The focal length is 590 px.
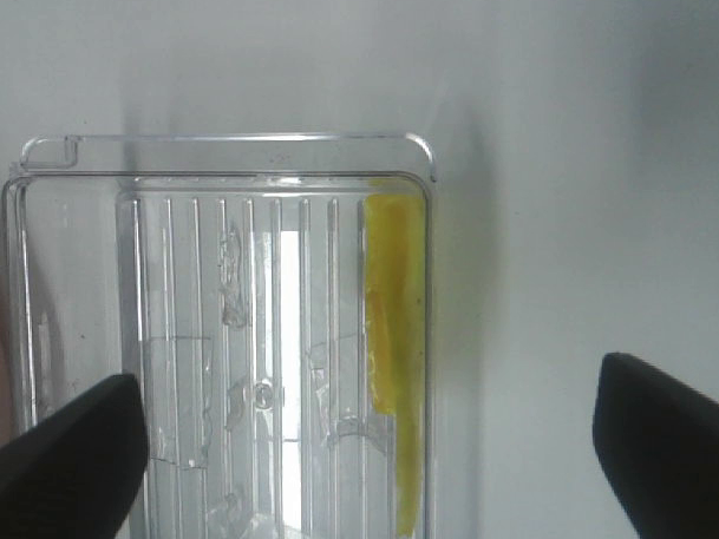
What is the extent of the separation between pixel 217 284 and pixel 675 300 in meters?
0.169

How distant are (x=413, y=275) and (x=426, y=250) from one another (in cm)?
1.0

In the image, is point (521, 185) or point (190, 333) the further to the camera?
point (190, 333)

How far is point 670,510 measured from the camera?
3.82 inches

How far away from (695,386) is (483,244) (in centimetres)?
8.9

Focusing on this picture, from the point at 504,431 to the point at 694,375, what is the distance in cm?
6.9

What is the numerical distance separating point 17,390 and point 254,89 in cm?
15.6

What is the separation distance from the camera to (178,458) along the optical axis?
0.247m

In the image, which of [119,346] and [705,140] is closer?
[705,140]

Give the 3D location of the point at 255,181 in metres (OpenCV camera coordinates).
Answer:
(-0.040, -0.034, 0.227)

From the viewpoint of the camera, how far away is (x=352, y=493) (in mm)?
237

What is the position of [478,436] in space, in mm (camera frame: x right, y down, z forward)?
(45, 63, 227)

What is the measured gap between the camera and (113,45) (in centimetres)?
22.8

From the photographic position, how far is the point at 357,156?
0.220 meters

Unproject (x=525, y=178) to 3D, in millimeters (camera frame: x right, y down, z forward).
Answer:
(60, -33, 211)

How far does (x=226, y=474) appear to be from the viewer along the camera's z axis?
0.245 meters

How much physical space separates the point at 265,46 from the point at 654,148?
0.143 meters

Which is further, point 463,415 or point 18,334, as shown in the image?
point 18,334

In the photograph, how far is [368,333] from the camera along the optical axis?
0.744ft

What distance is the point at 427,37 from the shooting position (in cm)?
21.1

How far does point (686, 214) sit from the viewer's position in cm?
20.5
